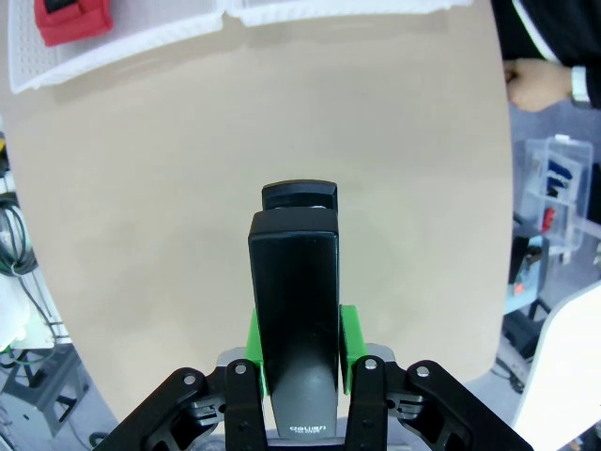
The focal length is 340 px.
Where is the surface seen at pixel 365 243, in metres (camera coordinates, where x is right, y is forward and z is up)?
(0.071, 0.367, -0.013)

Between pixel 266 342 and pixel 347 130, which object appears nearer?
pixel 266 342

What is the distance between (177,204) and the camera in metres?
0.34

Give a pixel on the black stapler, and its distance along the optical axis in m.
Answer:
(293, 311), 0.102 m

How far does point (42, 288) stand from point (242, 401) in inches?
23.01

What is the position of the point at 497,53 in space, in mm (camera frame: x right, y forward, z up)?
(226, 308, 205)

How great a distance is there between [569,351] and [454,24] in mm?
615

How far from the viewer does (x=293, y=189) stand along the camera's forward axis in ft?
0.42

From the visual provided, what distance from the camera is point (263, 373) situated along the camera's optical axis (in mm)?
114

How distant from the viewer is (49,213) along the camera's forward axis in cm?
32.2

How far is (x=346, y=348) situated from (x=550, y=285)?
77.32 inches

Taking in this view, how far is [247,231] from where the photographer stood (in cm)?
35.1

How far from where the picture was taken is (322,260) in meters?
0.10

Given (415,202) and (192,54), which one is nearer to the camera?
(192,54)

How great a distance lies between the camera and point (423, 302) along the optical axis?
0.40m

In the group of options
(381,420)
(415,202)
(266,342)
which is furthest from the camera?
(415,202)

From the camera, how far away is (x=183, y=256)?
35.4 centimetres

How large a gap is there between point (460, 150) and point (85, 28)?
0.40 meters
